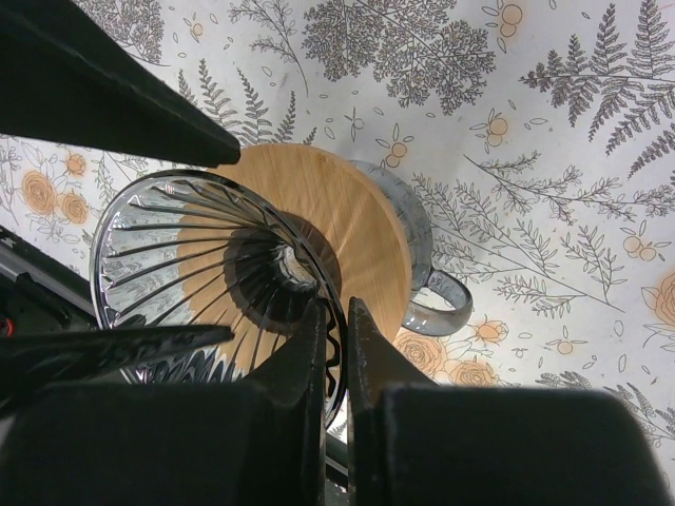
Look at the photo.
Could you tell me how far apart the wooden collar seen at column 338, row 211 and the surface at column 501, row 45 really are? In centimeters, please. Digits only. 15.1
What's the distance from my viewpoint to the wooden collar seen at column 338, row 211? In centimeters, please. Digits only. 17.2
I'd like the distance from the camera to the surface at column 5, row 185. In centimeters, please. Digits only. 37.7
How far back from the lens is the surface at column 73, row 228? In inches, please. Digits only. 14.5
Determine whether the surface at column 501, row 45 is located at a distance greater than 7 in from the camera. yes
